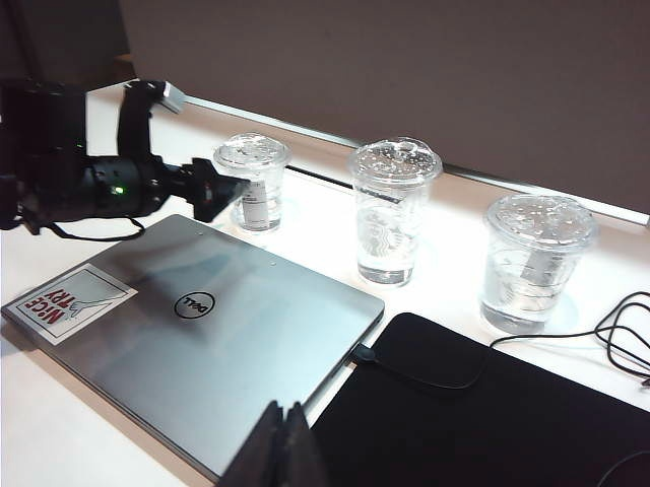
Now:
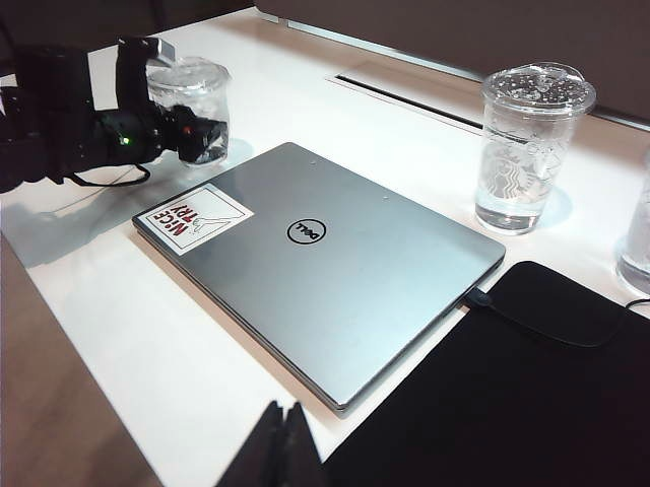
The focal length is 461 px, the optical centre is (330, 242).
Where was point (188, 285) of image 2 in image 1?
[65, 377]
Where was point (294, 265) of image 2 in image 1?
[181, 342]
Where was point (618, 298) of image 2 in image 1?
[483, 339]
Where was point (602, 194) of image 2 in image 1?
[465, 244]
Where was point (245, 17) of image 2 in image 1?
hidden
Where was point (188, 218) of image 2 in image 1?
[64, 303]
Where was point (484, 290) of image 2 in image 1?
[368, 345]
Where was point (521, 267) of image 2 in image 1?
[400, 319]
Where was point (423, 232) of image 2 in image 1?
[309, 295]
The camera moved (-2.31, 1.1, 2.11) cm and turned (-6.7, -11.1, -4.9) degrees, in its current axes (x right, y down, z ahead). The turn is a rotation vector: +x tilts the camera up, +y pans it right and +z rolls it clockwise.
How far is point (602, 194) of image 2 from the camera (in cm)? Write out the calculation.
Same point in image 1: (465, 244)
Lens distortion: small
With the camera's turn undone = (465, 244) rotated by (6.7, 11.1, 4.9) degrees = (572, 204)
Parallax in x = 572 - 602 = -30 px
Pixels from centre = 572 - 330 = 242 px
Depth = (focal length * move right - pixels from centre * move ahead) / parallax = (461 * (-2.31) - 242 * 2.11) / (-30) = (-1064.91 - 510.62) / (-30) = -1575.53 / (-30) = 52.5 cm
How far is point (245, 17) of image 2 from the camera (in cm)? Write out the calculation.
Same point in image 1: hidden, so can't triangulate
Depth ~ 114.3 cm
